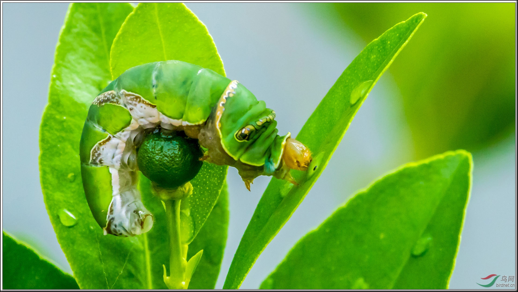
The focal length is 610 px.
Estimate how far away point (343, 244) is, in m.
0.08
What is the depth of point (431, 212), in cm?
8.0
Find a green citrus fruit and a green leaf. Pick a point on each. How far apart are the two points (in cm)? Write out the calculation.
Green citrus fruit: pixel (169, 159), depth ≈ 7.3 cm
Green leaf: pixel (64, 161), depth ≈ 8.6 cm
Offset across the image ≈ 1.6 cm
Depth offset = 8.6 - 7.3 = 1.3 cm
Distance = sqrt(offset across the image^2 + depth offset^2) = sqrt(1.6^2 + 1.3^2) = 2.1 cm
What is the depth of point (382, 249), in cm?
8.2
